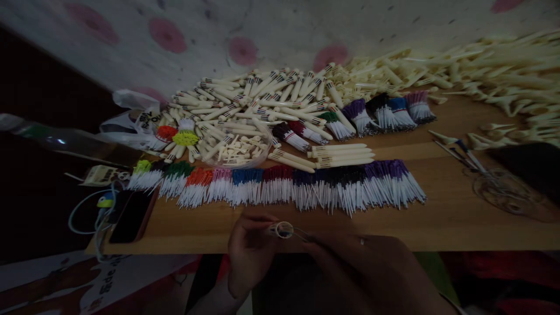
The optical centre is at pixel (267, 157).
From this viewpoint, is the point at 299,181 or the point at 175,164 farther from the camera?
the point at 175,164

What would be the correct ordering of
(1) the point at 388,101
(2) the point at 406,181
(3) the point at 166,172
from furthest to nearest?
(3) the point at 166,172 > (1) the point at 388,101 > (2) the point at 406,181

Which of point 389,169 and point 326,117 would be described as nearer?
point 389,169

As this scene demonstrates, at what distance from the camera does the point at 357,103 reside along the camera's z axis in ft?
1.057

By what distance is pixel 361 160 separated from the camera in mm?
292

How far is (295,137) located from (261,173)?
13.9 cm

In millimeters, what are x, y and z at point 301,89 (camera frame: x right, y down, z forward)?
(93, -247, 377)

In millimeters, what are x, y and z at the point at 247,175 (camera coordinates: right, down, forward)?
(-47, 55, 331)

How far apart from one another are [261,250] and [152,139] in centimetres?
50.4

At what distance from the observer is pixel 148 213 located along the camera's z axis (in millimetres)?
338

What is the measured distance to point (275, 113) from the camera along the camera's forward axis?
35.7 cm

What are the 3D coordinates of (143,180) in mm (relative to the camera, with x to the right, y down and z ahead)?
(-352, 86, 391)

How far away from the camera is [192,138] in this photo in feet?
1.234

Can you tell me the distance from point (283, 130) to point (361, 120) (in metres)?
0.181

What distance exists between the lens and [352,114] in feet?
1.096

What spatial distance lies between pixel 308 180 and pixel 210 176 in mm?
237

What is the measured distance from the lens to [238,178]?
332 mm

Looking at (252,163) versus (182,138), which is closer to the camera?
(252,163)

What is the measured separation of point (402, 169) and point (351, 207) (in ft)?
0.475

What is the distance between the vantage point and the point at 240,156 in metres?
0.341

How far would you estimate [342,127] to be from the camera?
0.322m

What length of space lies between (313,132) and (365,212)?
24.0 cm

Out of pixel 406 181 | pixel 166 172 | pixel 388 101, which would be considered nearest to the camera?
pixel 406 181
